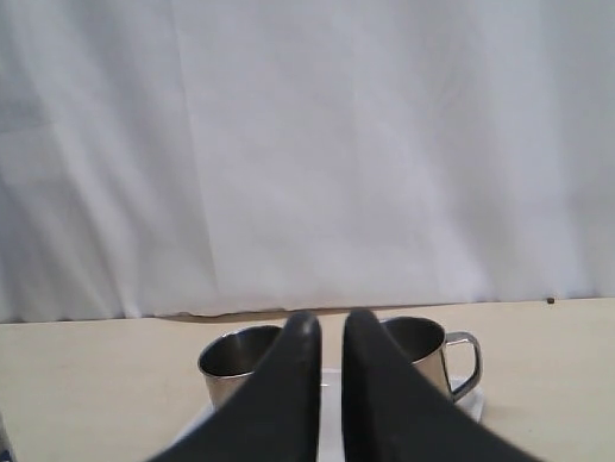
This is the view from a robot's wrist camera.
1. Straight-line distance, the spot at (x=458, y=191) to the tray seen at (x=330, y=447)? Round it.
0.31 m.
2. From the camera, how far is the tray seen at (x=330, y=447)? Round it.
0.50 m.
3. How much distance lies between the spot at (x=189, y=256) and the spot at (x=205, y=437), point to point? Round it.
0.72 m.
